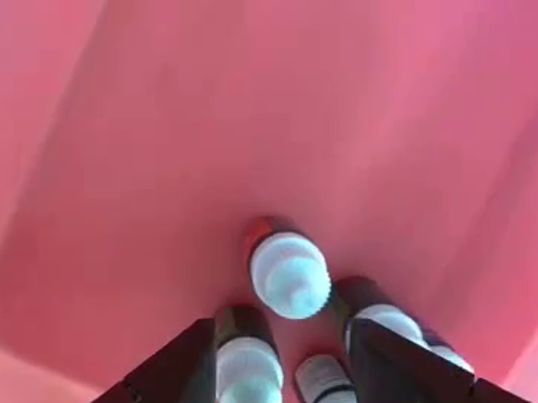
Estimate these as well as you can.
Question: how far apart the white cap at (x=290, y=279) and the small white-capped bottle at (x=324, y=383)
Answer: 1.9 inches

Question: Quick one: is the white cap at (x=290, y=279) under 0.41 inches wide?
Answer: nope

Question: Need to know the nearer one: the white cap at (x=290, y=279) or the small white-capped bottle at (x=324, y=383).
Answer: the white cap

